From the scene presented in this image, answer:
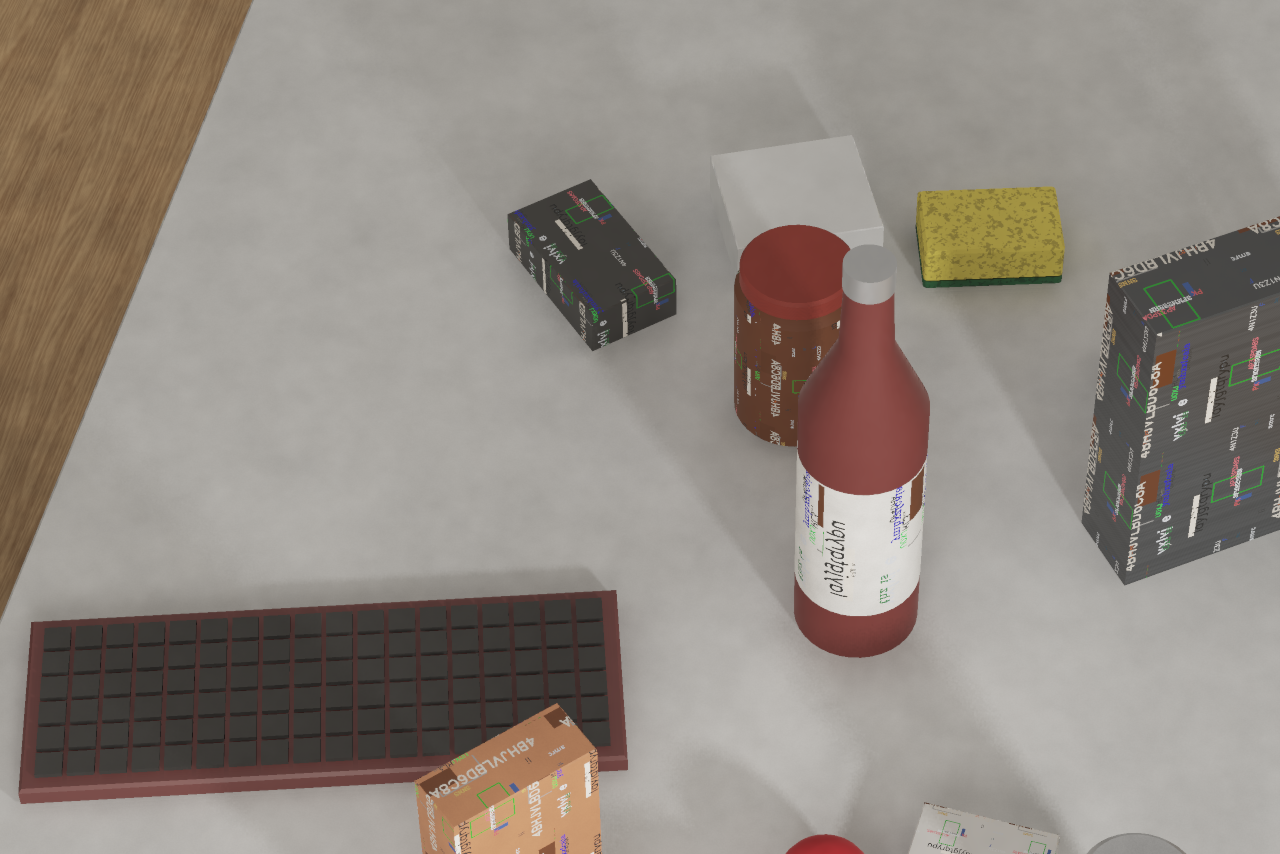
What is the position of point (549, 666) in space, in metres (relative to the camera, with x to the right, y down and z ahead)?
(-0.054, 0.144, 2.149)

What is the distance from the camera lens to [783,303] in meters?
2.190

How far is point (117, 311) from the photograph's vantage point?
12.135ft

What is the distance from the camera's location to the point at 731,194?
239.1cm

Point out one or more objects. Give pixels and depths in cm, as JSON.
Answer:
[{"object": "jar", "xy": [783, 323], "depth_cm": 220.1}, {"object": "sponge", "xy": [989, 237], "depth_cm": 236.2}]

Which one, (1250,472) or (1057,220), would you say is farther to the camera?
(1057,220)

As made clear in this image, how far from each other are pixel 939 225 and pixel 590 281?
236mm

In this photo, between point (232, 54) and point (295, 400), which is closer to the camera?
point (295, 400)

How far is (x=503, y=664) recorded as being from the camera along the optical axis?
2.150 metres

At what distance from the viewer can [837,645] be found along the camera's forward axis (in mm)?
2165

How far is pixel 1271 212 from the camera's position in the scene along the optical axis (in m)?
2.421

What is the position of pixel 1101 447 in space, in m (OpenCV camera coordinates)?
(0.280, 0.012, 2.168)

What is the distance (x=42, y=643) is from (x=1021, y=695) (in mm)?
593

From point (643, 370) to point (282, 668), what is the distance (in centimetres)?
33.7

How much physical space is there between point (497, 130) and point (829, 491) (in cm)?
53.2

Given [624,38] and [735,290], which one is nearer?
[735,290]

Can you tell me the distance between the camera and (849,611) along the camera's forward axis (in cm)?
213.8

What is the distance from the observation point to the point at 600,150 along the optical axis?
2474 millimetres
